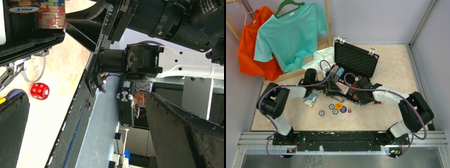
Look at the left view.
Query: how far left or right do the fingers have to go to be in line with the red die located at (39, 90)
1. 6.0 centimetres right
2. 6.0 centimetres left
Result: 2
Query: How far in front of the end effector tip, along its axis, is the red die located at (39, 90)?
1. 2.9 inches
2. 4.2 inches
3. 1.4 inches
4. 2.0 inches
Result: 1
